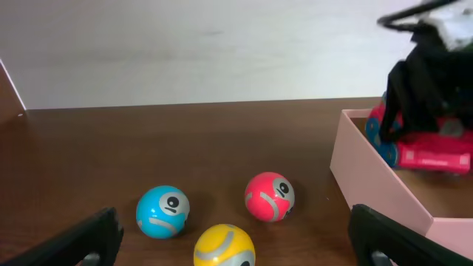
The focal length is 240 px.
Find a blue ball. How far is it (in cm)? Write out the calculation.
Location: (163, 207)
Endpoints: (152, 237), (171, 186)
Span in the image = sqrt((171 - 152)^2 + (237 - 186)^2) = 54 px
Real span: about 5.7 cm
Distance = focal length * real span / span in the image = 240 * 5.7 / 54 = 25.3 cm
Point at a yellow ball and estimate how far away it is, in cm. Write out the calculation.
Location: (224, 248)
Endpoints: (195, 245), (253, 245)
Span in the image = 253 - 195 = 58 px
Real span: about 5.3 cm
Distance = focal length * real span / span in the image = 240 * 5.3 / 58 = 21.9 cm
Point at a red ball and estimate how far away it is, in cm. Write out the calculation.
Location: (270, 198)
Endpoints: (244, 196), (294, 196)
Span in the image = 294 - 244 = 50 px
Real span: about 5.7 cm
Distance = focal length * real span / span in the image = 240 * 5.7 / 50 = 27.4 cm
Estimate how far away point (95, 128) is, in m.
0.53
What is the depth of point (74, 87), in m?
0.60
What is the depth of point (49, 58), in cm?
56.3
